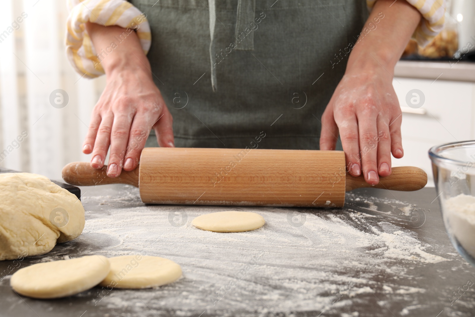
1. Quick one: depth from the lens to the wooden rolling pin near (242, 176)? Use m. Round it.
About 0.74 metres.
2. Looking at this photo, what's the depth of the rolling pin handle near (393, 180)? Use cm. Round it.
About 75 centimetres.
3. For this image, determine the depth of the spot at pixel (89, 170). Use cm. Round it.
About 76 centimetres.
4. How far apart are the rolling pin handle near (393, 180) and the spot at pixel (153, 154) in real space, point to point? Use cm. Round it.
About 29 centimetres.
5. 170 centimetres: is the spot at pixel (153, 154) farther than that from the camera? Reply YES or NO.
NO.
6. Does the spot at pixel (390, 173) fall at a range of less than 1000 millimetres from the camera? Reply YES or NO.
YES.
